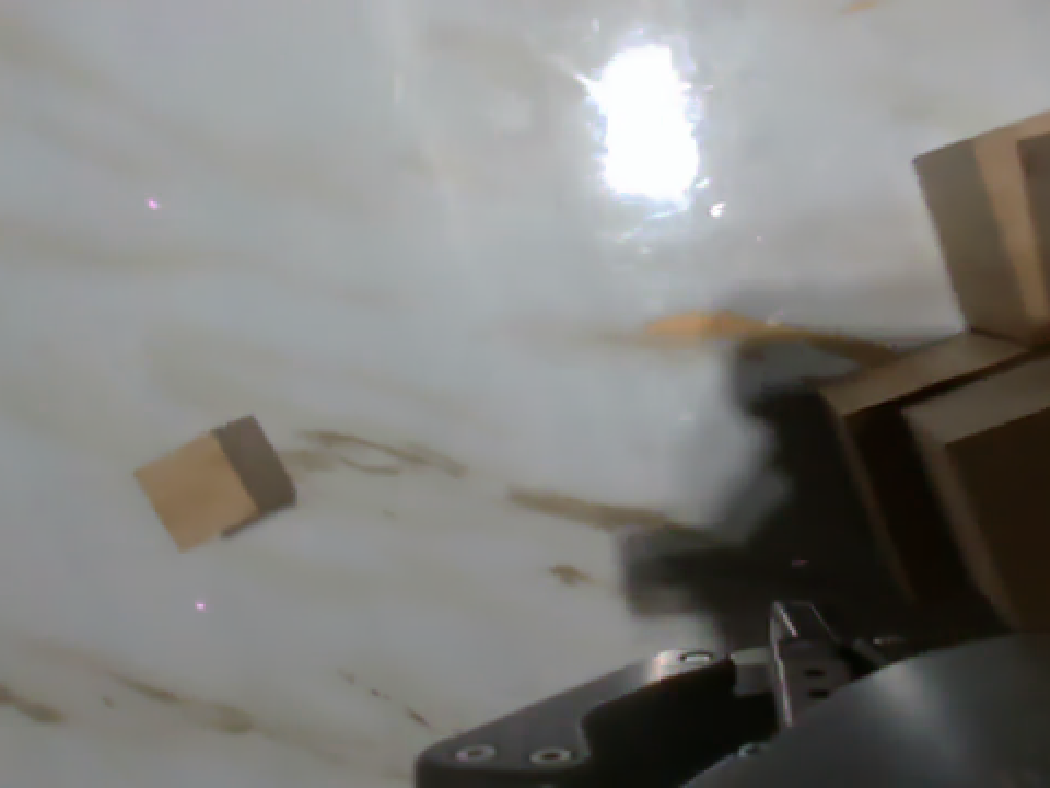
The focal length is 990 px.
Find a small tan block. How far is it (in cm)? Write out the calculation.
Location: (215, 484)
Edges: (194, 440), (237, 526)
Apparent span = √((237 − 194)² + (526 − 440)²) = 96 px
Physical span ≈ 3.0 cm
Distance = focal length × physical span / apparent span = 990 × 3.0 / 96 = 30.9 cm
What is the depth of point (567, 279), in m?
0.326
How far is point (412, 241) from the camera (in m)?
0.327
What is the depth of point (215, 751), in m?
0.357
